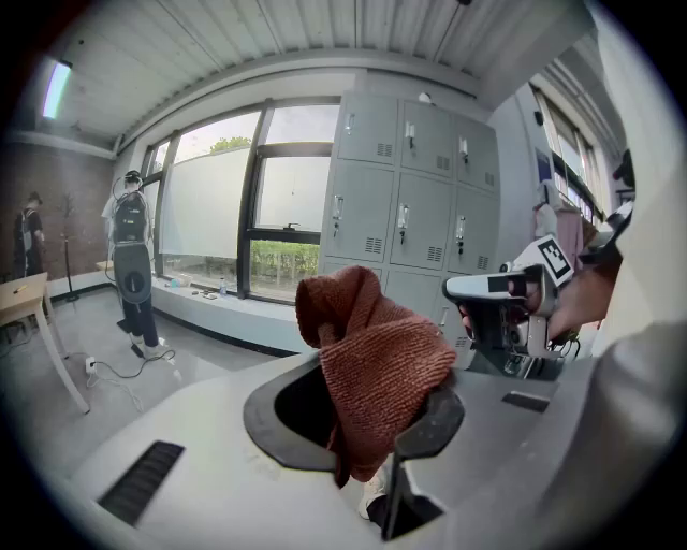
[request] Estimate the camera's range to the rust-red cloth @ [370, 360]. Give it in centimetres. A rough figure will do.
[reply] 6
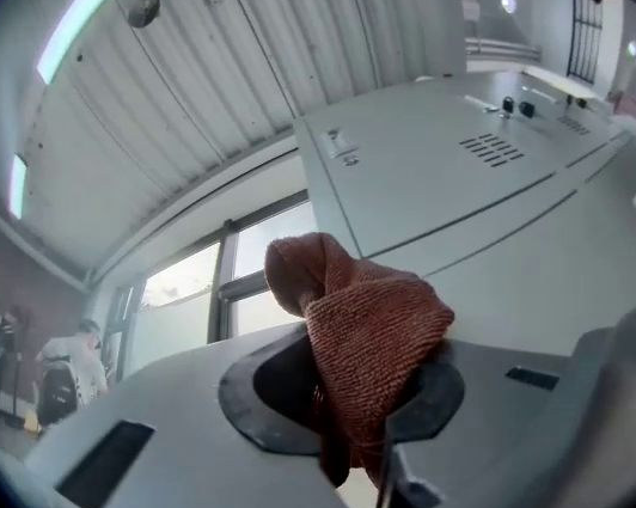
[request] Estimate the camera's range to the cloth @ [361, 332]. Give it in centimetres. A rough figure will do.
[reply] 7
